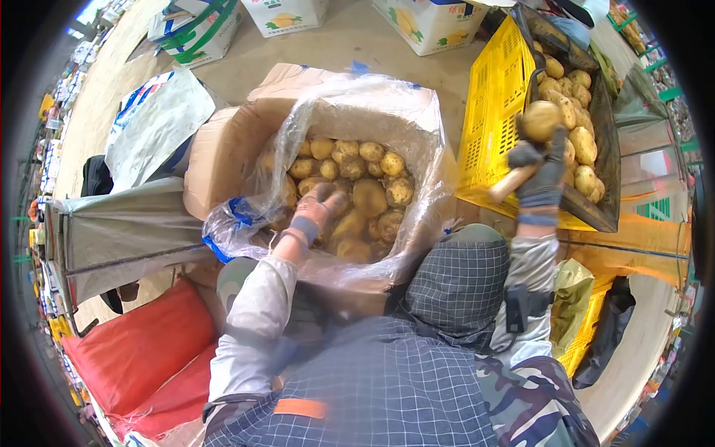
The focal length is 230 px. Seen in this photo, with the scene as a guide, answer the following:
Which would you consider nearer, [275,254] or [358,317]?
[275,254]

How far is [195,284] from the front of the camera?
0.798 m

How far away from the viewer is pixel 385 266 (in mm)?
432

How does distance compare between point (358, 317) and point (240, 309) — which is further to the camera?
point (358, 317)

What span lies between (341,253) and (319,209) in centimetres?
21.0

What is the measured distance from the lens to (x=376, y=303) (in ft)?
1.611

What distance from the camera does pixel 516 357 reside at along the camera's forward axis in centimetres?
23.0

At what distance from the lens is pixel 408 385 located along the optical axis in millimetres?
193

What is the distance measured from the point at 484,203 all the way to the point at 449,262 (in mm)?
505

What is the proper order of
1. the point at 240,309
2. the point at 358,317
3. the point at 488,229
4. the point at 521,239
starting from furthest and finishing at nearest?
1. the point at 358,317
2. the point at 488,229
3. the point at 240,309
4. the point at 521,239

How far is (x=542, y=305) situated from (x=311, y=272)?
0.427m

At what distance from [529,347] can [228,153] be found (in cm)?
70.0

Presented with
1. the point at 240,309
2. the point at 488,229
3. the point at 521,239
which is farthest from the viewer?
the point at 488,229

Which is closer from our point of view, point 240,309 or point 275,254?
point 240,309

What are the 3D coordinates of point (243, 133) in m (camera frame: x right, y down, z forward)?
(-0.299, -0.239, 0.487)

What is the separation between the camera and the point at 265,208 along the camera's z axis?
1.798ft

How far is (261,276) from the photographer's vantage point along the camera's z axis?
339 mm

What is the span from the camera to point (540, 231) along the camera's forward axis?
0.249 metres

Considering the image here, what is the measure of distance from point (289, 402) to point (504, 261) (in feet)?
1.163

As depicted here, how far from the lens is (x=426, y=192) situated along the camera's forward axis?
0.420 metres

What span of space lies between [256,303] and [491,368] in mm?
339

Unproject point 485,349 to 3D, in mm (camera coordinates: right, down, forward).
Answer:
(224, 221, 331)

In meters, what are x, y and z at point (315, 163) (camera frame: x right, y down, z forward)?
(-0.136, -0.190, 0.650)
